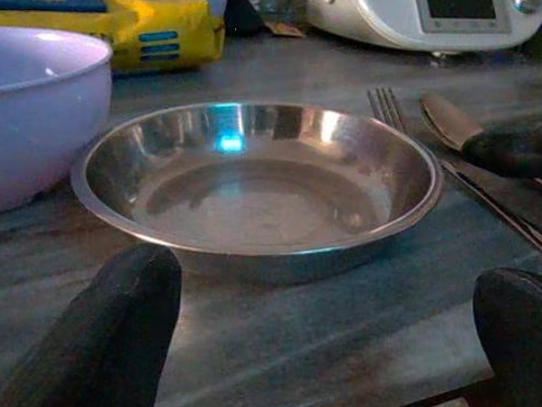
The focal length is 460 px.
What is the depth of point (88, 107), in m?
0.19
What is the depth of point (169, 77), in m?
0.40
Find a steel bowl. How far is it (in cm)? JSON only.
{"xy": [261, 188], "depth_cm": 23.5}
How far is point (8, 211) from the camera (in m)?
0.21
